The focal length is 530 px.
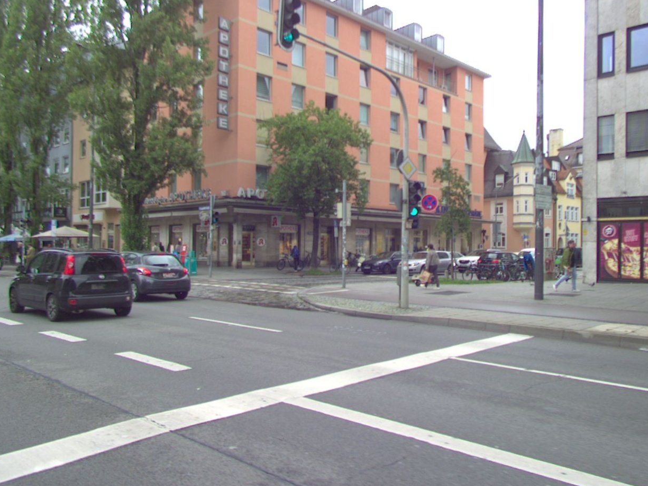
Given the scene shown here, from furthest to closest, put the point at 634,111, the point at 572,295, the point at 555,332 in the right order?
the point at 634,111 → the point at 572,295 → the point at 555,332

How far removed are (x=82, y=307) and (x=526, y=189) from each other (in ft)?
180

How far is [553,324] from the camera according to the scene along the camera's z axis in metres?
9.96

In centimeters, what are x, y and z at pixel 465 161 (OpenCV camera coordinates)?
(1373, -772, 5028)

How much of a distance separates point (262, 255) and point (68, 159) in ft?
96.1

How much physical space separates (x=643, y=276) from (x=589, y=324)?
40.1ft

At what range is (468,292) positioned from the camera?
18466 millimetres

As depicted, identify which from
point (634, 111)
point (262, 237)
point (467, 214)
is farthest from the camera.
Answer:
point (262, 237)

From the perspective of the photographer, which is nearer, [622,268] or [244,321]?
[244,321]

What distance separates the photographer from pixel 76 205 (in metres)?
51.7

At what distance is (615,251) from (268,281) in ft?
48.6

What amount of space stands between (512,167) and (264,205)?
36.7m

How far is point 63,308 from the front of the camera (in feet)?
35.6

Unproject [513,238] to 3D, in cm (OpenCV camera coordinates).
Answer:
(2164, -52, 5927)

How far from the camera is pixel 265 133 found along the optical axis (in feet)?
114

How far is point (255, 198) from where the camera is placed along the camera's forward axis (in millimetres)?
33771

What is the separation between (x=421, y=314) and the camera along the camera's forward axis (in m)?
12.1

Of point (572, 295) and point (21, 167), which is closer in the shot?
point (572, 295)

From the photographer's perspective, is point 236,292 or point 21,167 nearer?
point 236,292

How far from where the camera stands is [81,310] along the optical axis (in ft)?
33.6

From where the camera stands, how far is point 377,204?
41.8 meters

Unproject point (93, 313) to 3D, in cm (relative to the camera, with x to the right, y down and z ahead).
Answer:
(-440, 131, 1037)

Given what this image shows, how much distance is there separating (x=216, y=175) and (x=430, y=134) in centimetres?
2098
